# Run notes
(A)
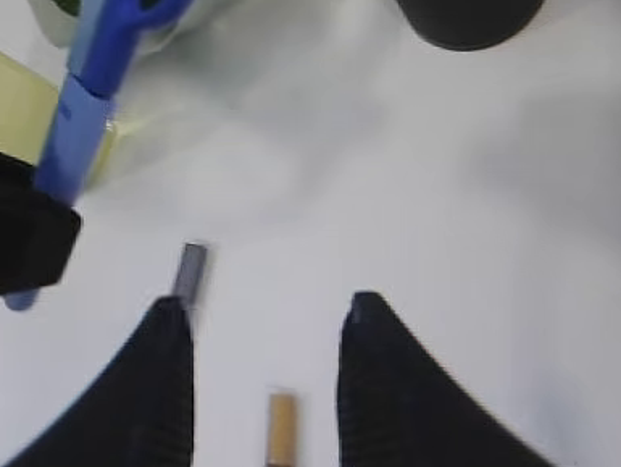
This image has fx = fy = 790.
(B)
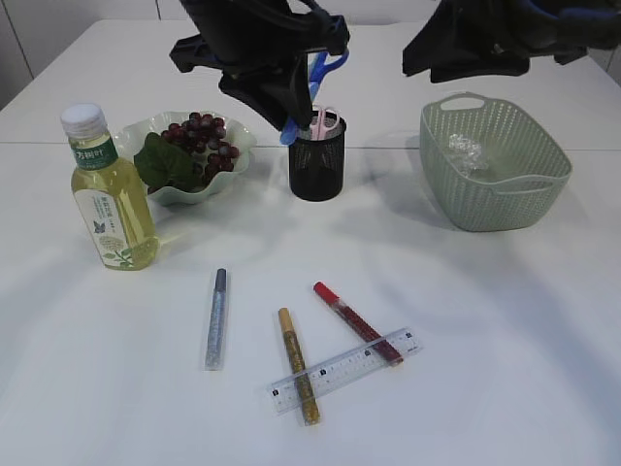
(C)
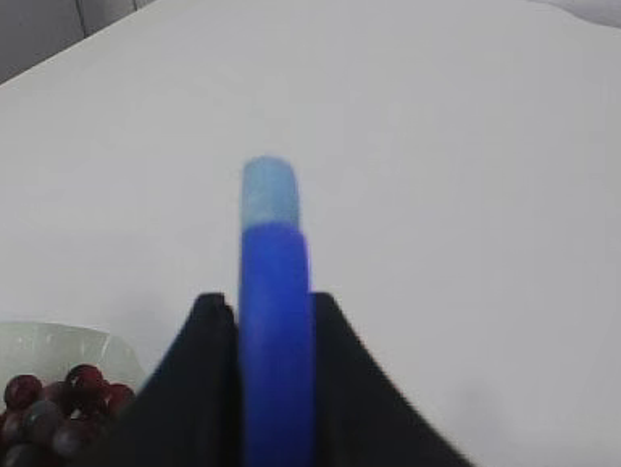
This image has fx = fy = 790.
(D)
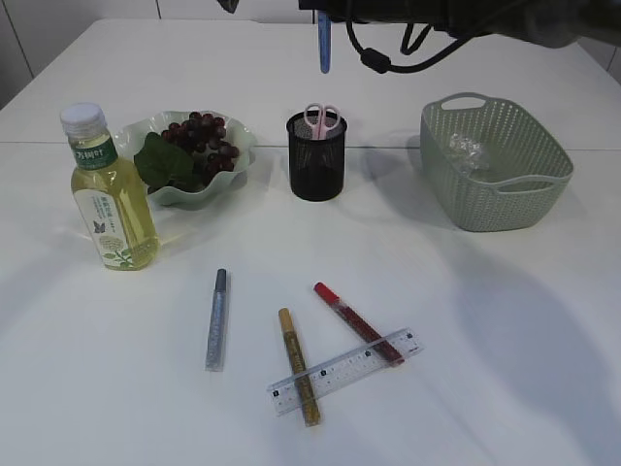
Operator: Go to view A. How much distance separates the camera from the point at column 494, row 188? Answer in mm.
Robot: Approx. 399 millimeters
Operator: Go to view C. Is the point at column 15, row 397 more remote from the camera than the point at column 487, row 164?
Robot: No
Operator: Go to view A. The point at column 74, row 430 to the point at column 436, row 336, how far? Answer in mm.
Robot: Approx. 324 millimeters
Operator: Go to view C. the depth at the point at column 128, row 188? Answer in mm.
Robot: Approx. 614 millimeters
